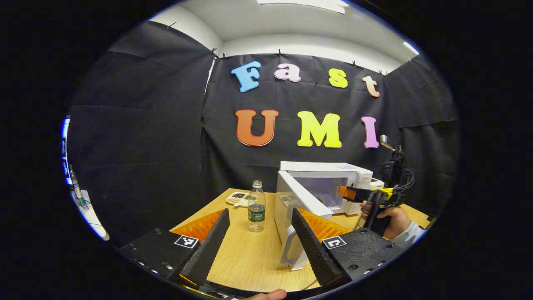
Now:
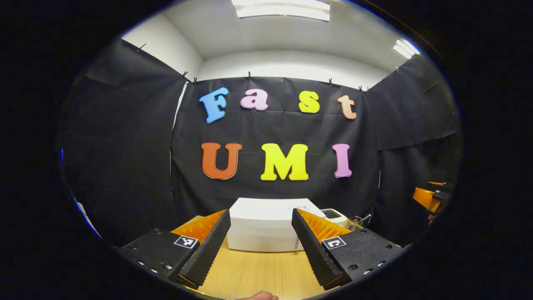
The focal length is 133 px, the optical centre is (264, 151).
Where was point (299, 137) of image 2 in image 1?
[331, 108]
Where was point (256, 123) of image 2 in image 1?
[291, 93]
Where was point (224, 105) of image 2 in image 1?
[257, 76]
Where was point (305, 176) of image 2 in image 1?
[339, 144]
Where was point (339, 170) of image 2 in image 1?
[368, 141]
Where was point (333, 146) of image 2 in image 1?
[362, 118]
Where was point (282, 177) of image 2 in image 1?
[318, 144]
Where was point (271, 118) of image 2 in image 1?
[304, 89]
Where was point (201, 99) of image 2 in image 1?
[233, 71]
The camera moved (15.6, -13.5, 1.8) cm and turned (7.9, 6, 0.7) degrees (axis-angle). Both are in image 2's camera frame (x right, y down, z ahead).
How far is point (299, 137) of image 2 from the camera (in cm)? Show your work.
Match in image 1: (331, 108)
Lens distortion: too large to triangulate
Depth ~ 93.7 cm
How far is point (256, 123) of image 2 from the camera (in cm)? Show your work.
Match in image 1: (291, 93)
Lens distortion: too large to triangulate
Depth ~ 94.0 cm
